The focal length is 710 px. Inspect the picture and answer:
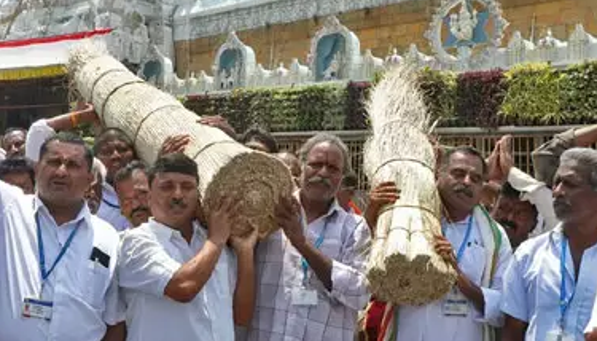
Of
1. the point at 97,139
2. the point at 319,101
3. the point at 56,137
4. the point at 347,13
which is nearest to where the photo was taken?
the point at 56,137

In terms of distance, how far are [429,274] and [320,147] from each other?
2.83 feet

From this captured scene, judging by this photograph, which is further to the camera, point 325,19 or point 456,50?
point 325,19

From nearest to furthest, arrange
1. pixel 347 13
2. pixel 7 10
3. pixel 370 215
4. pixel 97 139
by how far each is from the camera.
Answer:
pixel 370 215 < pixel 97 139 < pixel 347 13 < pixel 7 10

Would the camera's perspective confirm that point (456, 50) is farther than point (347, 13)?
No

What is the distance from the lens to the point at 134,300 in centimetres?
289

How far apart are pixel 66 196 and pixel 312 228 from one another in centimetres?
130

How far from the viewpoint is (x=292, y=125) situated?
44.7ft

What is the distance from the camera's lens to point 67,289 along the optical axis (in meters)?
2.64

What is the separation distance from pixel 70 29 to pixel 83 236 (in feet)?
71.3

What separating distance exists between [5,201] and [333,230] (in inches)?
63.5

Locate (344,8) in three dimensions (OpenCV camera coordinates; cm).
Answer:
(123, -434, 1915)

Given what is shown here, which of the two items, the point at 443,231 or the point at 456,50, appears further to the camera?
the point at 456,50

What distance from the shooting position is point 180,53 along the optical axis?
22.7m

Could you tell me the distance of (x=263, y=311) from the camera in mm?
3428

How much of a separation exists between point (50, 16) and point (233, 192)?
23.7 meters

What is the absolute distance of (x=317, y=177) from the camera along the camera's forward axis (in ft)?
11.7

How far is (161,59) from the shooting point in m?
19.7

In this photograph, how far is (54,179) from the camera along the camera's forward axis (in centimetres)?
274

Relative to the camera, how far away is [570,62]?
11.0 m

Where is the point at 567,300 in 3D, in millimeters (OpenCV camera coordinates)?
(1073, 516, 3093)

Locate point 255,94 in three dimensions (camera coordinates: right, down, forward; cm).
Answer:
(-85, -150, 1409)

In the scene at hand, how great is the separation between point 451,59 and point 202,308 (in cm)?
1063
